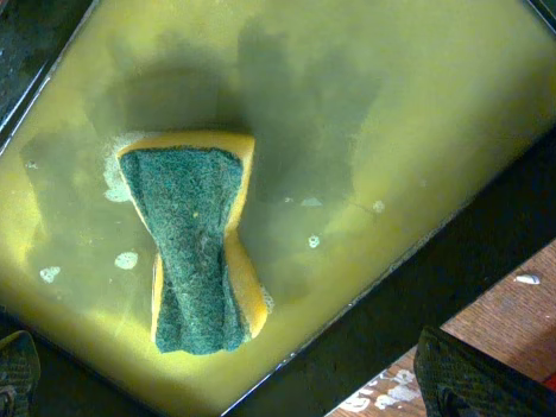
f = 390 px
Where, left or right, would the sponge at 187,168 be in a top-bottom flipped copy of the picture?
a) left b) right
a) left
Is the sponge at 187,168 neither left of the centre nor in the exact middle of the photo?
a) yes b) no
b) no
